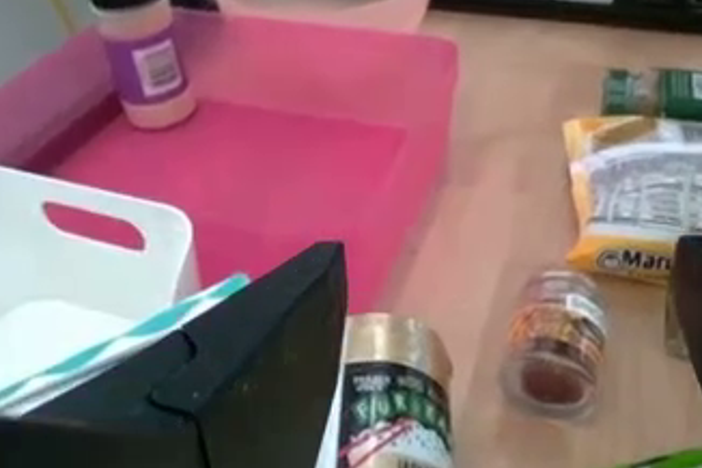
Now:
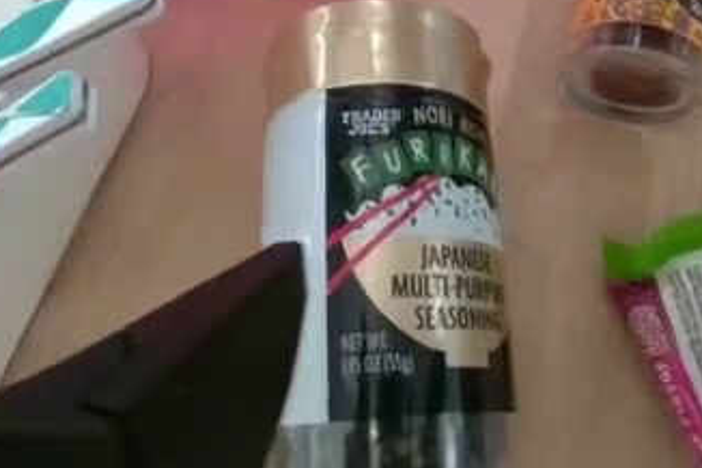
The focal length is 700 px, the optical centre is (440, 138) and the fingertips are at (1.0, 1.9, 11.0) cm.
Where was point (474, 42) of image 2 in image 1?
[440, 345]
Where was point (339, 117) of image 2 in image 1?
[351, 379]
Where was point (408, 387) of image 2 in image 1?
out of view
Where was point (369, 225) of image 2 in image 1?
[365, 444]
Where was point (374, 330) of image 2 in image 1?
out of view
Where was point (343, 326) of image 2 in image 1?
out of view
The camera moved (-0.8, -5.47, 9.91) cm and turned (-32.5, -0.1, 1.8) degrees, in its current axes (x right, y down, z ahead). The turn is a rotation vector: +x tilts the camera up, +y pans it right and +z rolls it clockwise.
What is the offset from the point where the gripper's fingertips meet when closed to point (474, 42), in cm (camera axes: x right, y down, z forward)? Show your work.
Same point in image 1: (440, 345)
Lens distortion: small
Without the rotation = (440, 345) rotated by (32.5, 0.1, -1.8) degrees = (441, -63)
Parallax in y = -63 - 42 = -105 px
Pixels from centre = -63 - 138 = -201 px
Depth = (focal length × move down - pixels from centre × move ahead) / parallax = (700 × (-5.47) - (-201) × 9.91) / (-105) = (-3829 - (-1991.91)) / (-105) = -1837.09 / (-105) = 17.5 cm
Right of the camera = (x - centre x) × depth / focal length = (474 - 440) × 17.5 / 700 = 0.8 cm
Down from the camera = (y - centre y) × depth / focal length = (42 - 138) × 17.5 / 700 = -2.4 cm
Offset = (right, down, depth) - fingertips = (0.8, -2.4, 17.5) - (1.0, 1.9, 11.0) = (-0.2, -4.3, 6.5) cm
Between the fingers? no
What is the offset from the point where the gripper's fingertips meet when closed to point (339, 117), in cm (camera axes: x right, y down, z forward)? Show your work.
Same point in image 1: (351, 379)
Lens distortion: small
Without the rotation = (351, 379) rotated by (32.5, 0.1, -1.8) degrees = (356, -27)
Parallax in y = -27 - 117 = -144 px
Pixels from centre = -27 - 138 = -165 px
Depth = (focal length × move down - pixels from centre × move ahead) / parallax = (700 × (-5.47) - (-165) × 9.91) / (-144) = (-3829 - (-1635.15)) / (-144) = -2193.85 / (-144) = 15.2 cm
Right of the camera = (x - centre x) × depth / focal length = (339 - 440) × 15.2 / 700 = -2.2 cm
Down from the camera = (y - centre y) × depth / focal length = (117 - 138) × 15.2 / 700 = -0.5 cm
Offset = (right, down, depth) - fingertips = (-2.2, -0.5, 15.2) - (1.0, 1.9, 11.0) = (-3.2, -2.4, 4.2) cm
Between the fingers? no
